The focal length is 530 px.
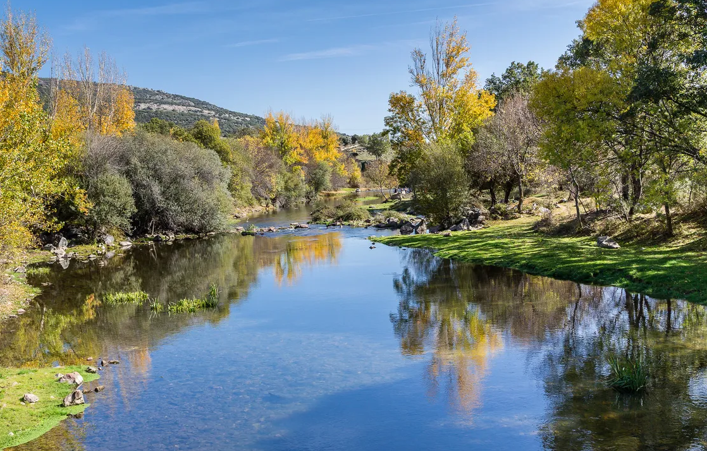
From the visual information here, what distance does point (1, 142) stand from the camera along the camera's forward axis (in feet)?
64.2

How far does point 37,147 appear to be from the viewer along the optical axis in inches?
843

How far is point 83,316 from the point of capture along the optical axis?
19992 millimetres

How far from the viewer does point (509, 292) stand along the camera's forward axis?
67.6ft

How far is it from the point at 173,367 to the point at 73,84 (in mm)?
55043

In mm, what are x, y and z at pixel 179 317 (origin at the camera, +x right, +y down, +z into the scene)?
(-6335, 3342, 19615)

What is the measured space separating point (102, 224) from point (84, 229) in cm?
133

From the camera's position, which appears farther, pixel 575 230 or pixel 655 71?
pixel 575 230

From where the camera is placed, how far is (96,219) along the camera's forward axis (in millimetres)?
39377

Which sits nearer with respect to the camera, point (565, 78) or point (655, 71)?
point (655, 71)

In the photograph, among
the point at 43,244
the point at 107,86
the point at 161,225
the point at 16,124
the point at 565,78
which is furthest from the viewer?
the point at 107,86

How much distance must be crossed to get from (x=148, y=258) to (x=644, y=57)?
102 feet

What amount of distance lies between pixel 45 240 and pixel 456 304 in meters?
31.8

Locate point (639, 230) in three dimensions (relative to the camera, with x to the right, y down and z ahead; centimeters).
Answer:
(1422, 27, 2579)

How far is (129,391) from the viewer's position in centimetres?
1254

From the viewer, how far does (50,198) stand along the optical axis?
30.4 m

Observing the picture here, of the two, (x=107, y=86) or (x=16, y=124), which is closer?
(x=16, y=124)

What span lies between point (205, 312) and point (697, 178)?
19.2 metres

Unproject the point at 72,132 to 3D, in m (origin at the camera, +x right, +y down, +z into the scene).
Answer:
(-20.93, -6.98, 39.97)

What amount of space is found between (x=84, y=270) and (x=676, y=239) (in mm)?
30625

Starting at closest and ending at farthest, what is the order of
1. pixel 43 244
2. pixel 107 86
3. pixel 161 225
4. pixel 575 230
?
pixel 575 230
pixel 43 244
pixel 161 225
pixel 107 86

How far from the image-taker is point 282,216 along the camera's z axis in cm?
6057

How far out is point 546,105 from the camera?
86.5 feet
